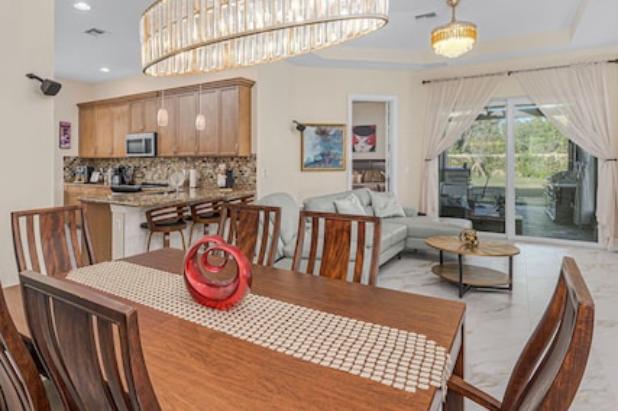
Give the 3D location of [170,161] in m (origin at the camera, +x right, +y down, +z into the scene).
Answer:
(-2.29, -0.73, 6.49)

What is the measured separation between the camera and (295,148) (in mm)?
6261

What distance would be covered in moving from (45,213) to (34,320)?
148 cm

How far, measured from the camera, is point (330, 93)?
650 cm

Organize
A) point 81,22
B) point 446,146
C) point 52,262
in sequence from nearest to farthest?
point 52,262
point 81,22
point 446,146

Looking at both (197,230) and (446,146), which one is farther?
(446,146)

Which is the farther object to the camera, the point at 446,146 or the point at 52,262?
the point at 446,146

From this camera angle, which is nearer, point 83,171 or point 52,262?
point 52,262

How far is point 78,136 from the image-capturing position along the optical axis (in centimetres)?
718

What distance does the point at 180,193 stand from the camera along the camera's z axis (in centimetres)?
505

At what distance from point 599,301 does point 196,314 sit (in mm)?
4021

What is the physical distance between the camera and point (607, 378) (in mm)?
2753

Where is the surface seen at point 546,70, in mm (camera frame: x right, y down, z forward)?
(3265, -1918, 6263)

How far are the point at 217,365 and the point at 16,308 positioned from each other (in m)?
0.91

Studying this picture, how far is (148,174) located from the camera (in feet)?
22.1

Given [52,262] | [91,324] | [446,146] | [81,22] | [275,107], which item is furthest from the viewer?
[446,146]

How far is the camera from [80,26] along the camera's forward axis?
13.8 feet

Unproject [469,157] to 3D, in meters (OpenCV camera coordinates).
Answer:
(2.48, -0.79, 6.97)

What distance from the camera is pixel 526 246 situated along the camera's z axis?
6.49m

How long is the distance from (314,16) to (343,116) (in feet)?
17.1

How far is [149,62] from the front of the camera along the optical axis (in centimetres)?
172

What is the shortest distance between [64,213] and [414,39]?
17.3ft

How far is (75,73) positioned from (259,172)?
377cm
